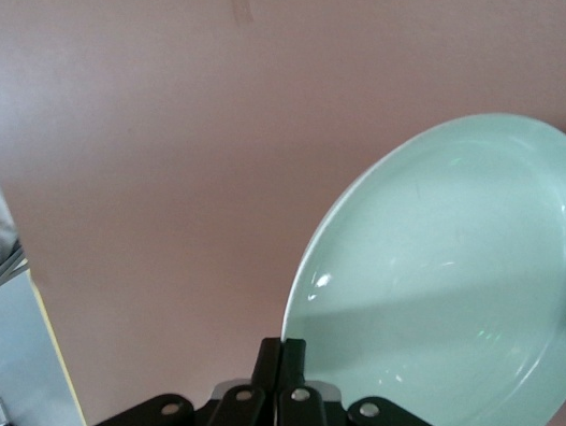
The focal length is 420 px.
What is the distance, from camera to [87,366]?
3.036 ft

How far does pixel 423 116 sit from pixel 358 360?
0.239 metres

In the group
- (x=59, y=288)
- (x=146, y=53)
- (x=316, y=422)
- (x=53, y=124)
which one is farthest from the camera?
(x=59, y=288)

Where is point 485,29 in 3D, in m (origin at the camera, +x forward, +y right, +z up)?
(0.296, 0.151, 0.136)

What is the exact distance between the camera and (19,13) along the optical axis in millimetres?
618

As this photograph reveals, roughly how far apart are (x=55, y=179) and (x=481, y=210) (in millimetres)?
729

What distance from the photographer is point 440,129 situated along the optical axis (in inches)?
5.67

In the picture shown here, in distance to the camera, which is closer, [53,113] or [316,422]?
[316,422]

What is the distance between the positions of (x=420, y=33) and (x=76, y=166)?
0.561 metres

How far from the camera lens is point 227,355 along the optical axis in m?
0.621

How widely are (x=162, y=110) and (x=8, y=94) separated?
0.371 meters

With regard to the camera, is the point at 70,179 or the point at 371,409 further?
the point at 70,179

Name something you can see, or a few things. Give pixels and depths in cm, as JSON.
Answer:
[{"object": "pale green plate", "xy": [466, 287], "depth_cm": 17.6}]

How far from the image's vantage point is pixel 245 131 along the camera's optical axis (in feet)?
1.500

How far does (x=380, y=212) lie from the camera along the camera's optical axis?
158 mm

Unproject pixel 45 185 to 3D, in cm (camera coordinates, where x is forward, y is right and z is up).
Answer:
(75.0, -41.5, 4.8)

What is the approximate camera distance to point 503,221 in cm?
17.1

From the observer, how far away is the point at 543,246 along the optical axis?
0.591ft
